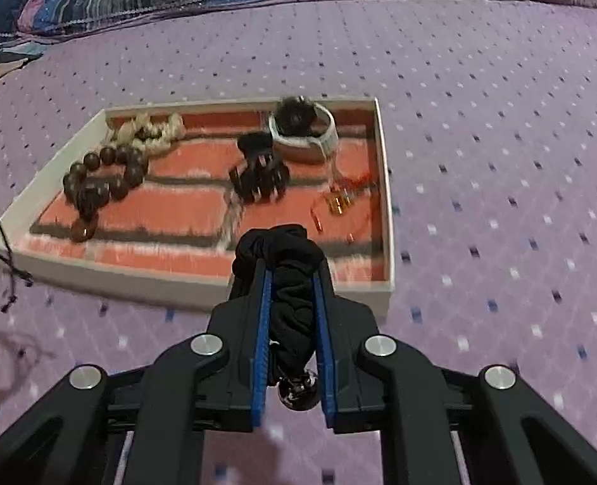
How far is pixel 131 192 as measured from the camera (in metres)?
0.352

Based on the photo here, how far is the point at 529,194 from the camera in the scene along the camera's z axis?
0.308 m

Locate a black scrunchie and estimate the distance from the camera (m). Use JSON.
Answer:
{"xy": [294, 309], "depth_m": 0.106}

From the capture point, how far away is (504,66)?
0.497 metres

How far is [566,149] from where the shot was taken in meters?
0.346

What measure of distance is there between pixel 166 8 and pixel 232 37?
14.31 inches

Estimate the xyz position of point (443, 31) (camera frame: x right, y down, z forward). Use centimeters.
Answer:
(28.8, -39.7, 64.1)

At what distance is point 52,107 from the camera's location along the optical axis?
542 millimetres

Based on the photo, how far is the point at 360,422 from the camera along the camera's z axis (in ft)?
0.222

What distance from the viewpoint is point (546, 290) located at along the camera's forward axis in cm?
23.7

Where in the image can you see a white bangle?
[307,145]

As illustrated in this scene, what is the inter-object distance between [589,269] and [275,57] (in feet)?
1.707

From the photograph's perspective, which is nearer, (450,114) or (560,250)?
(560,250)

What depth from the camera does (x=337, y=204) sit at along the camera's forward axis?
1.044 feet

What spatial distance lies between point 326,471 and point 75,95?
2.178 ft

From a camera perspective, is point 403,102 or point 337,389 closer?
point 337,389

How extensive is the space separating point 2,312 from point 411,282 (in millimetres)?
318

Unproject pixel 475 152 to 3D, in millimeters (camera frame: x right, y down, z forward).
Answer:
(179, -84, 358)

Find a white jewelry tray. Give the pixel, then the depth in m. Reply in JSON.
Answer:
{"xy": [217, 281], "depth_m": 0.232}
